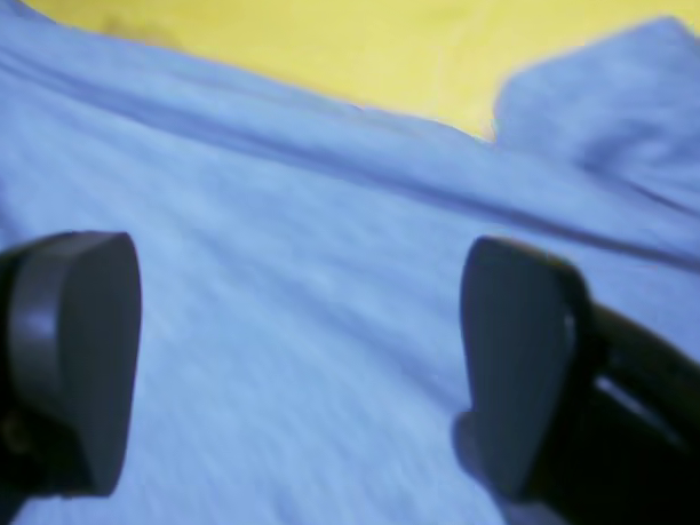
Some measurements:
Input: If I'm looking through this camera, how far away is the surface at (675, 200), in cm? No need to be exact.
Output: 24 cm
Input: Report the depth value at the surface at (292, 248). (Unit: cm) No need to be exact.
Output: 31 cm
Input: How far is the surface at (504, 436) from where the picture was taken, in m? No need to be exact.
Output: 0.09 m
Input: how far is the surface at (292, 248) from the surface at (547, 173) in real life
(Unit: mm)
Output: 120 mm
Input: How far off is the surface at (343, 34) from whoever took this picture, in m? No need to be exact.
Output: 0.34 m
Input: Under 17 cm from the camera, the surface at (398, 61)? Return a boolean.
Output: false
